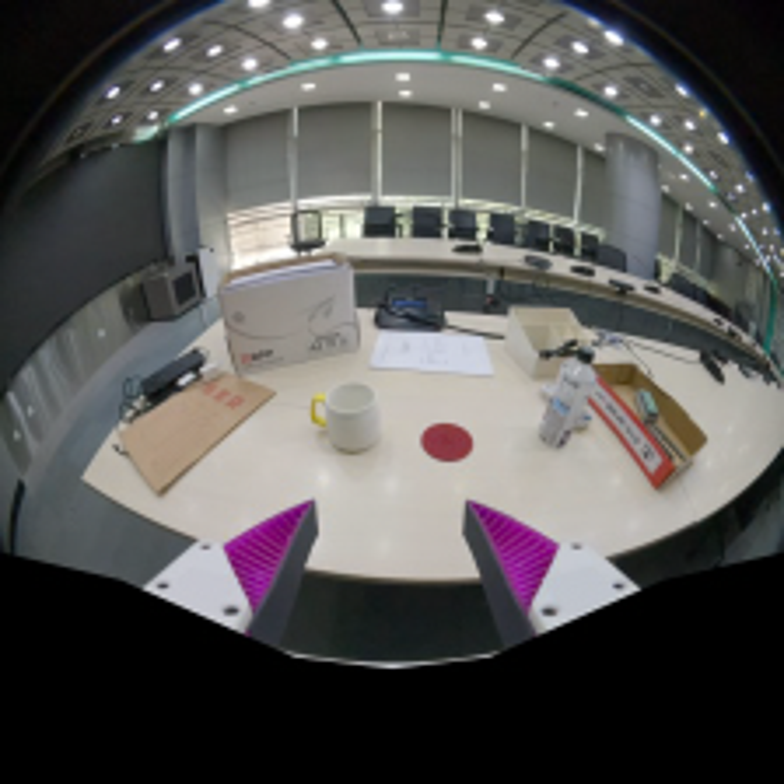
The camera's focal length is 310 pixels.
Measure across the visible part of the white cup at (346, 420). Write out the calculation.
Actual size ≈ 10.9 cm
Edges: (346, 386), (346, 449)
Size in pixels = 449 - 386 = 63 px
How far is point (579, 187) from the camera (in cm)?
428.4
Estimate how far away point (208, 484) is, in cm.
42.5
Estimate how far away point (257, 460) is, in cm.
48.1
